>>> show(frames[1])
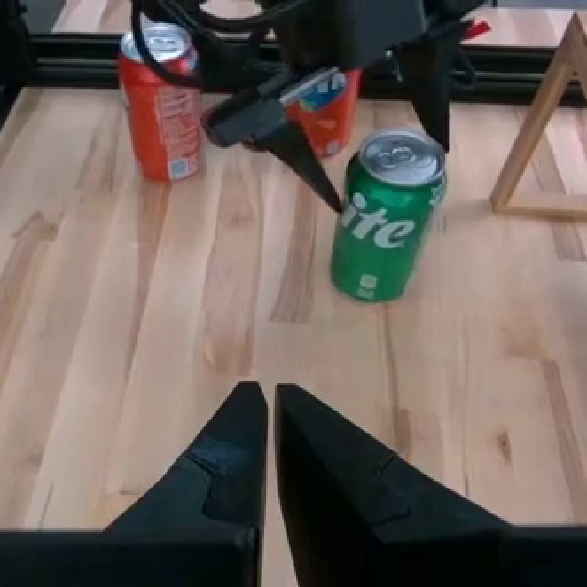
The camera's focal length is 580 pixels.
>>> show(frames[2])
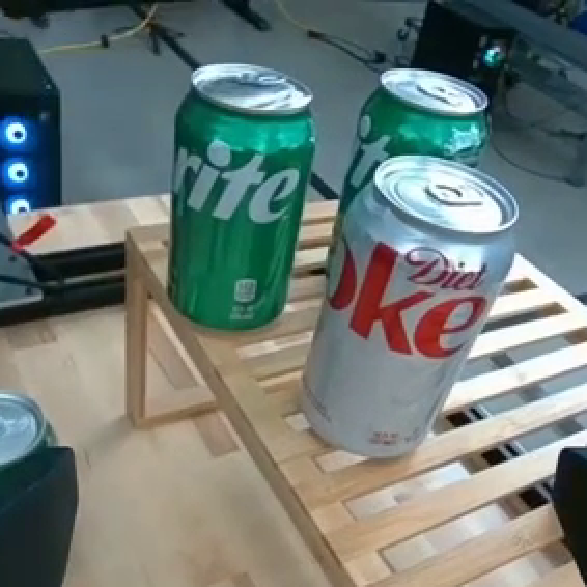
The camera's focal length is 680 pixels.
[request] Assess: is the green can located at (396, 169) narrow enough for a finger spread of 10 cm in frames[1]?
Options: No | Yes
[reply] Yes
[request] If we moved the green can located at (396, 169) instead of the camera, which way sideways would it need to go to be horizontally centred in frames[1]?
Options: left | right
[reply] left
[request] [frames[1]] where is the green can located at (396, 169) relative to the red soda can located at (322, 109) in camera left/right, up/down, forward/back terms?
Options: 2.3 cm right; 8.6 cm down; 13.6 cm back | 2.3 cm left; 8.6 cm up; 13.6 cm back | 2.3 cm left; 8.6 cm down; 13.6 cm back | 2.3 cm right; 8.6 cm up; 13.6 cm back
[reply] 2.3 cm right; 8.6 cm down; 13.6 cm back
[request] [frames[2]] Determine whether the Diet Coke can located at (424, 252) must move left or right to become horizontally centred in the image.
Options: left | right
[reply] left
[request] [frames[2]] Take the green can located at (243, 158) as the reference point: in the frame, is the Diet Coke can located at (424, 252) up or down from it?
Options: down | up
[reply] down
